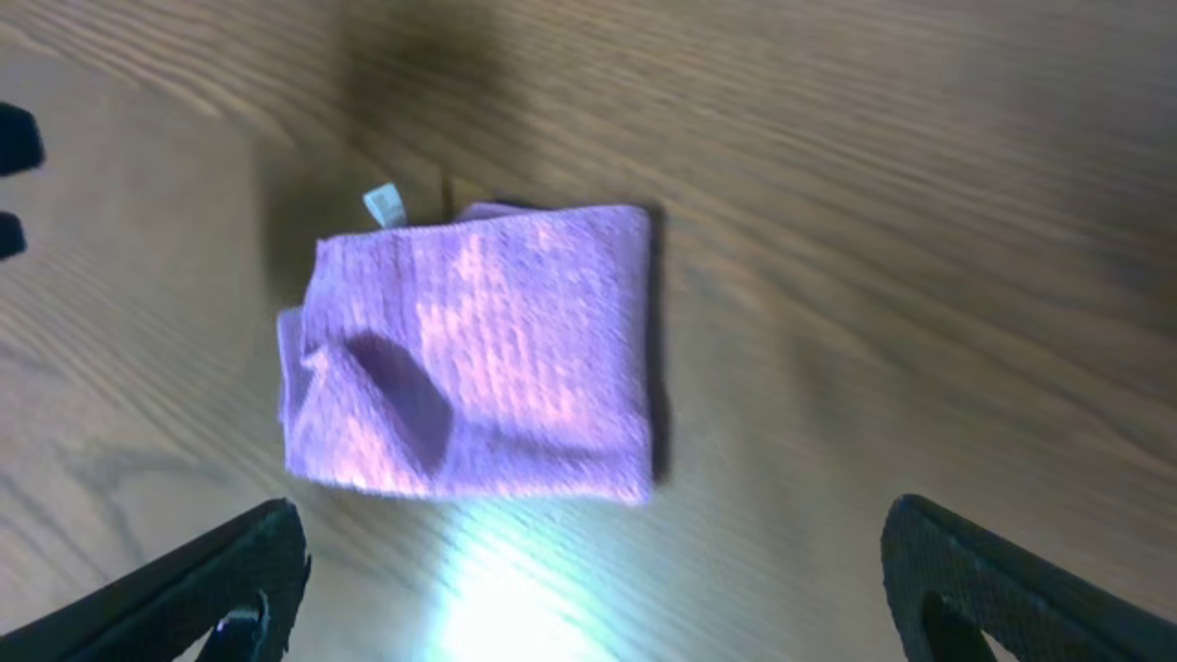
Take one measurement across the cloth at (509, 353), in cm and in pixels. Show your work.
True size ≈ 16.4 cm
Opposite edges: (280, 353), (644, 353)
Apparent size = 644 - 280 = 364 px
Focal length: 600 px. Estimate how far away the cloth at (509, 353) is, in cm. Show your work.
Depth = focal length * true size / apparent size = 600 * 16.4 / 364 = 27.0 cm
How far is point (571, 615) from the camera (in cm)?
26.1
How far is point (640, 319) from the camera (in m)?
0.256
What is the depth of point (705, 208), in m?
0.283
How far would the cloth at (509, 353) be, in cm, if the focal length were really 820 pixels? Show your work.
Depth = focal length * true size / apparent size = 820 * 16.4 / 364 = 36.9 cm
